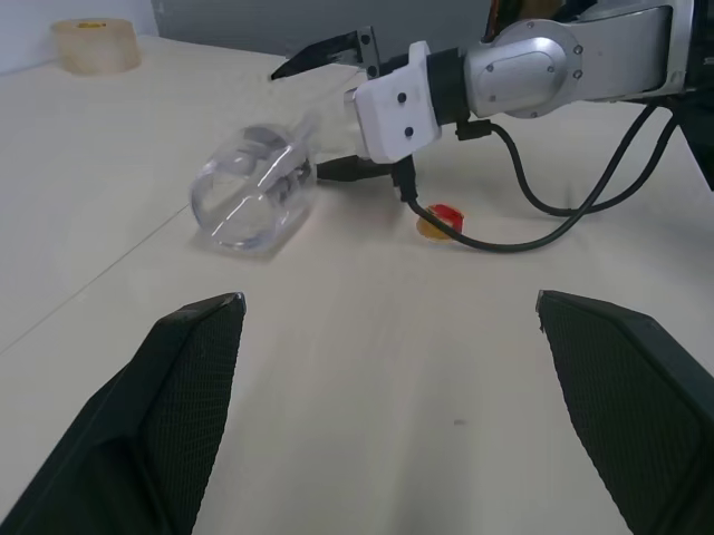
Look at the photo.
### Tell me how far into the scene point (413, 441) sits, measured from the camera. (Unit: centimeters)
20.1 centimeters

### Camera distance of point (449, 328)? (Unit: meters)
0.256 meters

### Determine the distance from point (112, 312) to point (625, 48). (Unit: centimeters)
33.0 centimeters

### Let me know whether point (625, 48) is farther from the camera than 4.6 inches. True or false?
true

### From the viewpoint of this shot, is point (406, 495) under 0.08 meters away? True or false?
false

